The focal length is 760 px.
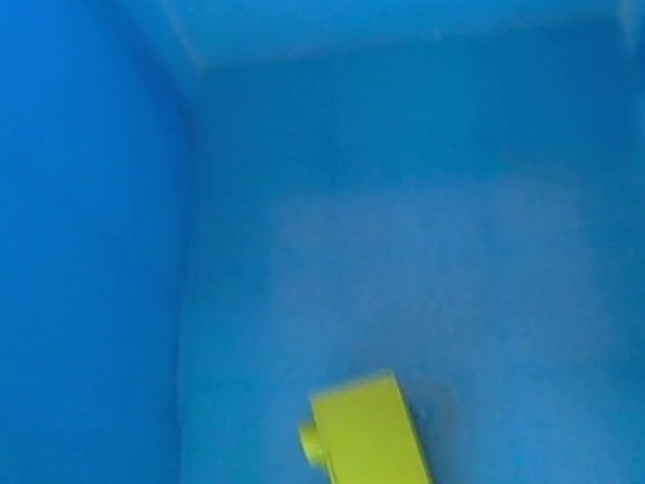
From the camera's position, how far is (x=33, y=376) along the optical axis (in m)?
0.129

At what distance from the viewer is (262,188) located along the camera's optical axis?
220 millimetres

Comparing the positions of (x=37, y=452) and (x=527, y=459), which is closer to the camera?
(x=37, y=452)

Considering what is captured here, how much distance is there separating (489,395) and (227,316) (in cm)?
7.1

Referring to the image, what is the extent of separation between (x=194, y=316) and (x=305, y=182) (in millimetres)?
49

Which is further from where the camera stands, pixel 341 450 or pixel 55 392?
pixel 341 450

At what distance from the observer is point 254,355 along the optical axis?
0.201 meters

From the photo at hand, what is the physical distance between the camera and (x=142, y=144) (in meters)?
0.189

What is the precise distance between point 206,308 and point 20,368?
86 mm

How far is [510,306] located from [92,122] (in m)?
0.111

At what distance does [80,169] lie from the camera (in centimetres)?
15.4

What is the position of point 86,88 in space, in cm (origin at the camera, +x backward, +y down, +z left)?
(-16.1, -3.3, 5.1)

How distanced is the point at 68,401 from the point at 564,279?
124 mm

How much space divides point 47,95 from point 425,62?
0.119 metres

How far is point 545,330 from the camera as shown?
192 mm

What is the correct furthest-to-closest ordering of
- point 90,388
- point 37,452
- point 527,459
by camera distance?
1. point 527,459
2. point 90,388
3. point 37,452

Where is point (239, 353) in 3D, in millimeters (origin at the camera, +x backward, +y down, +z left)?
(-202, 30, 23)

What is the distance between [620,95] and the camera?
21.0 cm

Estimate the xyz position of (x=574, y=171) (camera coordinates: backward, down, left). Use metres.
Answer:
(-0.206, -0.019, -0.066)

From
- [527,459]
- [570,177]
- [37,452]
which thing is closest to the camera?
[37,452]

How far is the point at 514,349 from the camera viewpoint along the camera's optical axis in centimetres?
19.2

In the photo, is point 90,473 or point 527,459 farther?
point 527,459

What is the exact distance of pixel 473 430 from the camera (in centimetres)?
18.6
